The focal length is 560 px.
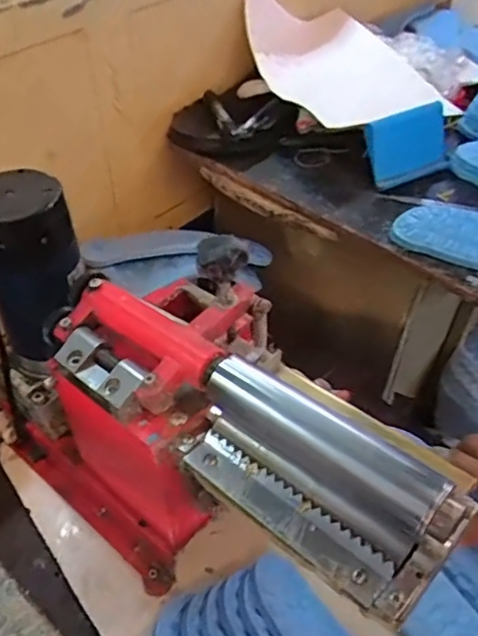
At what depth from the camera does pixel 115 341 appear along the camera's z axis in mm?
424

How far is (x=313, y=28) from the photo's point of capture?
2.888 feet

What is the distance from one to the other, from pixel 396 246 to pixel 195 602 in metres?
0.405

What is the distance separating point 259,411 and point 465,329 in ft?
2.383

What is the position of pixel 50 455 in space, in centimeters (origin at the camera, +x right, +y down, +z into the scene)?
(-20.2, 14.8, 57.9)

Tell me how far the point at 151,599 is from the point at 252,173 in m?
0.498

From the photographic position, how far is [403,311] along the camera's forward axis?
0.777 meters

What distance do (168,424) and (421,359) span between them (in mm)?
737

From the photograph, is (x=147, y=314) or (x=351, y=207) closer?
(x=147, y=314)

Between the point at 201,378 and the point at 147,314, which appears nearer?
the point at 201,378

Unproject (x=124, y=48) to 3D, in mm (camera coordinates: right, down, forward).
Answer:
(-135, -313, 675)

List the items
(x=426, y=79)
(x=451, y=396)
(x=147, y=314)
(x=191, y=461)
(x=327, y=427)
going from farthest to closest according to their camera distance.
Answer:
(x=451, y=396), (x=426, y=79), (x=147, y=314), (x=191, y=461), (x=327, y=427)

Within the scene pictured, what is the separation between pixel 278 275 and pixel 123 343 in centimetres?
46.6

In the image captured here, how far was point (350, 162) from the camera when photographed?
0.689m

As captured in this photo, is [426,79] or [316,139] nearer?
[316,139]

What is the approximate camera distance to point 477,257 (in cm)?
59.0

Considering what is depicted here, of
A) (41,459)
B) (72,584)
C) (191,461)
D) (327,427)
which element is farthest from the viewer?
(41,459)

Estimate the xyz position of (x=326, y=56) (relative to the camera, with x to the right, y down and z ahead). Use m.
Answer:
(0.119, -0.362, 0.828)

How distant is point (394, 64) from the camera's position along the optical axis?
32.41 inches

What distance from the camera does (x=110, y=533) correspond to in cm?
52.7

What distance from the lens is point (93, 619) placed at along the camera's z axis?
486 millimetres

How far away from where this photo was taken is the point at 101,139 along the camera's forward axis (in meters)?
0.689

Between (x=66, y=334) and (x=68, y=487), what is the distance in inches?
8.50
